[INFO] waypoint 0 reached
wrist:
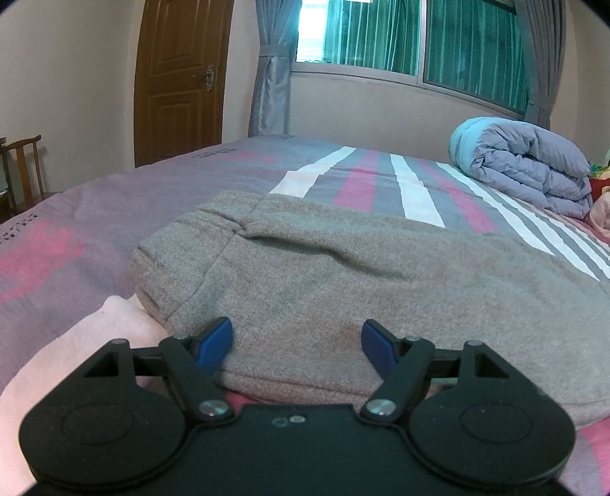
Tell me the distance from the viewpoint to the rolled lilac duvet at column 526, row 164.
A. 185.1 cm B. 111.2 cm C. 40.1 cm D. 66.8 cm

D. 66.8 cm

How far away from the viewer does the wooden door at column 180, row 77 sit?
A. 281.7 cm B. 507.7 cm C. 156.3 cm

C. 156.3 cm

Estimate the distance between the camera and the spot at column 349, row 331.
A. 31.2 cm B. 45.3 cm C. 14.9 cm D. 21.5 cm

C. 14.9 cm

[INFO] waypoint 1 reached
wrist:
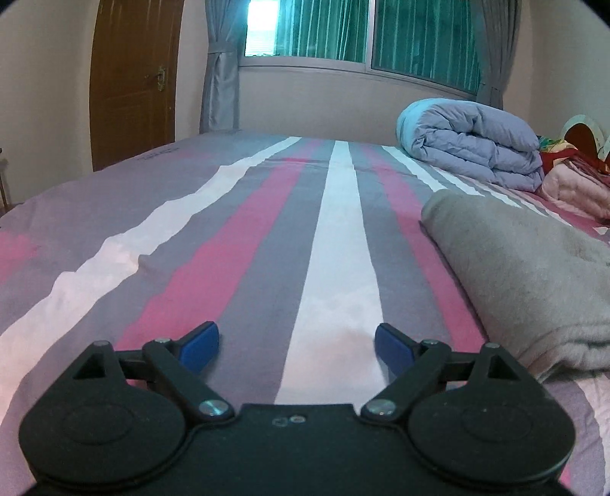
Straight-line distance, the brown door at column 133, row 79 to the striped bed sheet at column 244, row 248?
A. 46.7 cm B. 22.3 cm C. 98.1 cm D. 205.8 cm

D. 205.8 cm

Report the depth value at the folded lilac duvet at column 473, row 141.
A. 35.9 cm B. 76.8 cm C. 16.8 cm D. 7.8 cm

B. 76.8 cm

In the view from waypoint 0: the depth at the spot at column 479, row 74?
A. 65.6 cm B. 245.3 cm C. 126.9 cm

C. 126.9 cm

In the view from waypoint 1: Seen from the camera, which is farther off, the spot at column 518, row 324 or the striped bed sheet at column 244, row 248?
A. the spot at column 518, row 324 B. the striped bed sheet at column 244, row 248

B. the striped bed sheet at column 244, row 248

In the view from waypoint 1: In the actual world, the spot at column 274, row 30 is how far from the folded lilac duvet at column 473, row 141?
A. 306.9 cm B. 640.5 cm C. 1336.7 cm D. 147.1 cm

D. 147.1 cm

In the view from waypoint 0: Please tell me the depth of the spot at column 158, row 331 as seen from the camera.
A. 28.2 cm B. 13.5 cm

B. 13.5 cm

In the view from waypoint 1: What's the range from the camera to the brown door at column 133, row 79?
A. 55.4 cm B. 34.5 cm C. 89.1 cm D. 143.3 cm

D. 143.3 cm

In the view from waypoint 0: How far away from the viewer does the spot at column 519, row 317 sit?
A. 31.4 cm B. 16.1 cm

B. 16.1 cm

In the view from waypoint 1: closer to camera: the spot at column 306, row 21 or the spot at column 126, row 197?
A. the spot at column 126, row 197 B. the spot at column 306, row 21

A. the spot at column 126, row 197

